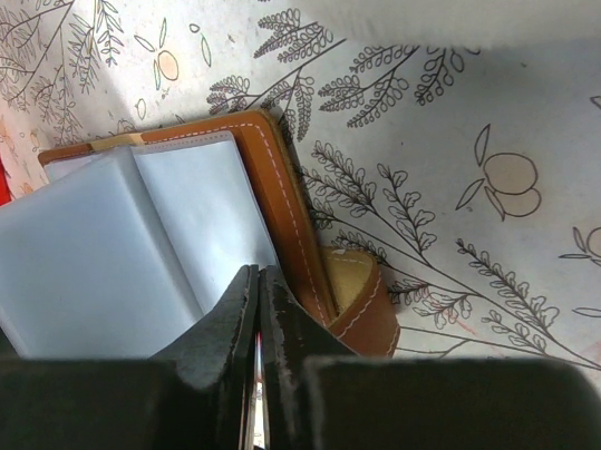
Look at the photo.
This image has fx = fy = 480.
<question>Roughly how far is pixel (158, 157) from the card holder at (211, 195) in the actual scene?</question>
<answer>2.4 centimeters.</answer>
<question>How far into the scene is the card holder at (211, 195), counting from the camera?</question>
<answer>14.4 centimeters.</answer>
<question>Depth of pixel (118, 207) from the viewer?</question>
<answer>15.9 centimeters.</answer>
